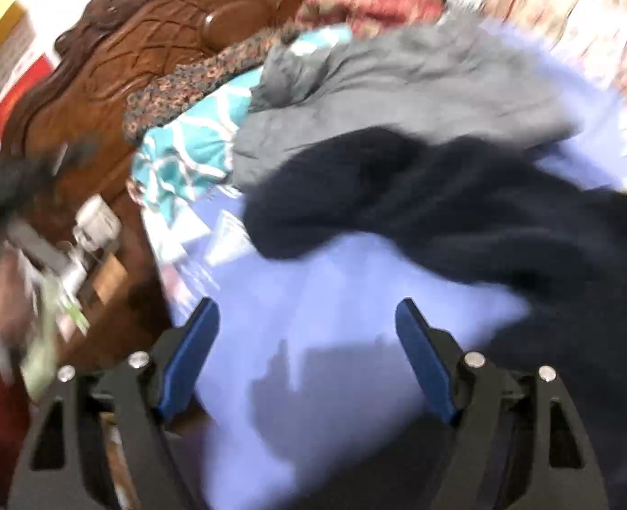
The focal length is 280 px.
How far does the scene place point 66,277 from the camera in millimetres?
489

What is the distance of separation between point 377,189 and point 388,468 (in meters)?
0.234

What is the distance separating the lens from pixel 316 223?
0.287 m

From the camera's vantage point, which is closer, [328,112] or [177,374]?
[177,374]

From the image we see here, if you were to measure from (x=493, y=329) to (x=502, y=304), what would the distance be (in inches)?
0.91

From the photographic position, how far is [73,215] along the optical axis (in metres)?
0.684

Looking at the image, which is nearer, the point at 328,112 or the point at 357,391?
the point at 357,391

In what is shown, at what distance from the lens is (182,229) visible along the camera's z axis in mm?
397

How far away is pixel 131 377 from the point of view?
0.063 meters

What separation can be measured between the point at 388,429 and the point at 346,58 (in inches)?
17.75

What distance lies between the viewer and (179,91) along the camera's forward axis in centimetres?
48.1

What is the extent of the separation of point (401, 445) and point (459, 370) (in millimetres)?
130

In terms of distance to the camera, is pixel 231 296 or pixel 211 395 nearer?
pixel 211 395

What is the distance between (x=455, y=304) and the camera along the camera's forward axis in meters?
0.199

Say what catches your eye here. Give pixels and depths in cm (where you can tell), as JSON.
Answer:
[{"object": "crumpled grey garment", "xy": [402, 88], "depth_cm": 28.3}, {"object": "cluttered bedside stand", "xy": [89, 256], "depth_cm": 52.7}, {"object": "lilac-blue sheet", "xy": [325, 283], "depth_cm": 24.9}, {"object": "carved wooden headboard", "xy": [144, 52], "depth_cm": 54.9}, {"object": "crumpled dark navy garment", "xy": [461, 211]}]

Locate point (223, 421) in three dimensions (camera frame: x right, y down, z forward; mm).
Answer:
(-73, 139, 196)

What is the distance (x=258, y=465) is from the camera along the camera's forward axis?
164 mm

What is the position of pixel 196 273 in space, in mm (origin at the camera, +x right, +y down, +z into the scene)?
(-143, 24, 324)
